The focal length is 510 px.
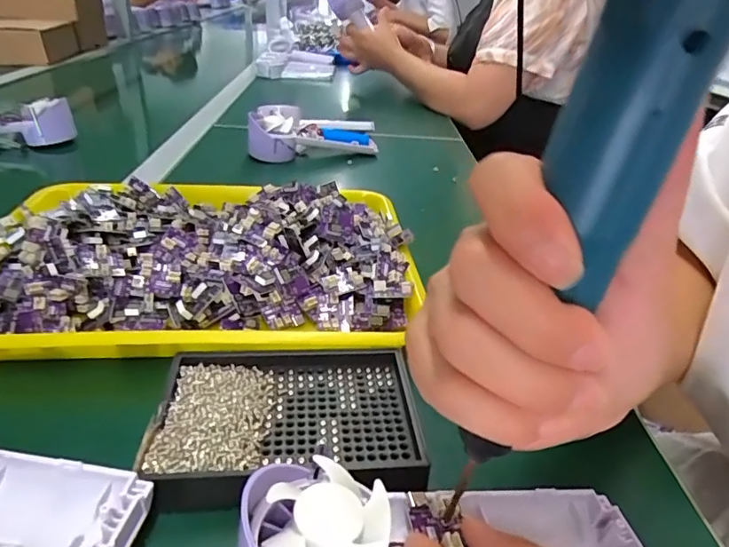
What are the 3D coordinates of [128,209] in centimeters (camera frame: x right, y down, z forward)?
(-20.7, -5.6, 44.4)

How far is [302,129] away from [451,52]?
1.893 ft

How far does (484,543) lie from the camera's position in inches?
8.06

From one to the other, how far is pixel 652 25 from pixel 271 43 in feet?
4.37

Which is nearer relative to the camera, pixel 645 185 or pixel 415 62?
pixel 645 185

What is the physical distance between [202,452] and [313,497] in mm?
79

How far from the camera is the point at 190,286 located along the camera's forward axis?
370 millimetres

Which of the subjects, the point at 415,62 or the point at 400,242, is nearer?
the point at 400,242

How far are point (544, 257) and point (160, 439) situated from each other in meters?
0.21

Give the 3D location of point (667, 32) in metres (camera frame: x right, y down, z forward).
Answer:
(0.077, -0.061, 0.129)

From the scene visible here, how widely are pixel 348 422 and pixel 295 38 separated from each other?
1.33 metres

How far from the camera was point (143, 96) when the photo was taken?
1.83m

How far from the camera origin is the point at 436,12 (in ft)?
6.32

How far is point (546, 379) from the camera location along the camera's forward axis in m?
0.15

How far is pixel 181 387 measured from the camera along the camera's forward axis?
285 mm

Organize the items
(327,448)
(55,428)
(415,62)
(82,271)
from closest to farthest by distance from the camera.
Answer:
1. (327,448)
2. (55,428)
3. (82,271)
4. (415,62)

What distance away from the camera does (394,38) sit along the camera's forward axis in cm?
110.5

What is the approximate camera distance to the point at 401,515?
22.3 centimetres

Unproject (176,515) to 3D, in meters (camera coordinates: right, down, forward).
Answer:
(-0.088, 0.113, 0.238)

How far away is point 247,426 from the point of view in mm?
268

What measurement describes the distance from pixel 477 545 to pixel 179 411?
0.16m

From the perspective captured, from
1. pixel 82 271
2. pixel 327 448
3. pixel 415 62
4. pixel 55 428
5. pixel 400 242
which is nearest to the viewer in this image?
pixel 327 448

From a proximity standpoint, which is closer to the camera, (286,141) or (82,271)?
(82,271)
